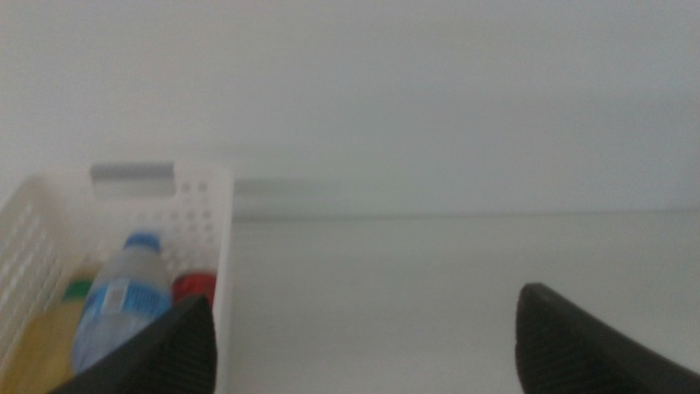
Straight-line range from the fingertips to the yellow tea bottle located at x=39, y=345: 16.8 in.
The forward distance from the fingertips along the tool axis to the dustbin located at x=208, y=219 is 14.0 in.
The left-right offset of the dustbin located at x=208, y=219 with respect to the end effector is 5.7 in to the left.
